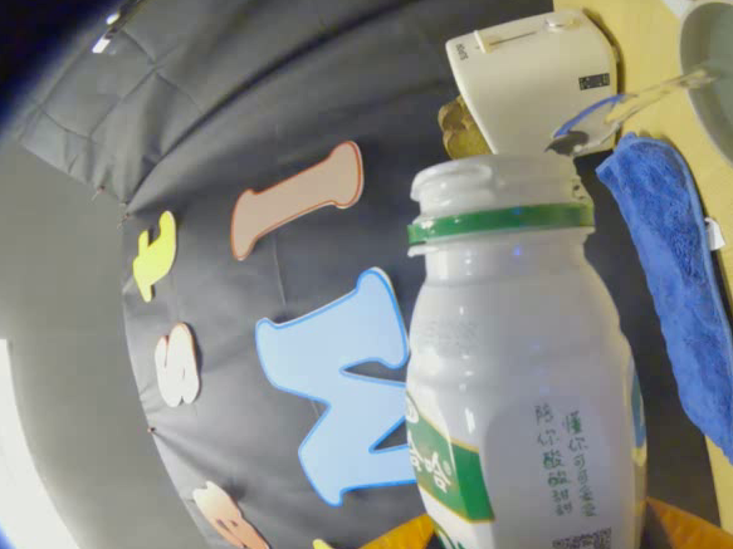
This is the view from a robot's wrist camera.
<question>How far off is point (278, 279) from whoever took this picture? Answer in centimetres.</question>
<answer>Looks like 73.2 centimetres.</answer>
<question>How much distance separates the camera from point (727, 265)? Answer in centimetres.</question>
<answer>It's 22.9 centimetres away.</answer>
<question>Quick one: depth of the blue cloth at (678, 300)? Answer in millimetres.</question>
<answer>It's roughly 280 millimetres from the lens.</answer>
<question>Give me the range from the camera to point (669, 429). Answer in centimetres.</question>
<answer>Around 39.7 centimetres.</answer>
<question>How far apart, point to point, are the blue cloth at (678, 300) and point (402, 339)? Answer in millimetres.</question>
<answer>~387 millimetres</answer>
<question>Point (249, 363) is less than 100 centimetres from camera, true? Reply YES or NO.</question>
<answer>YES</answer>
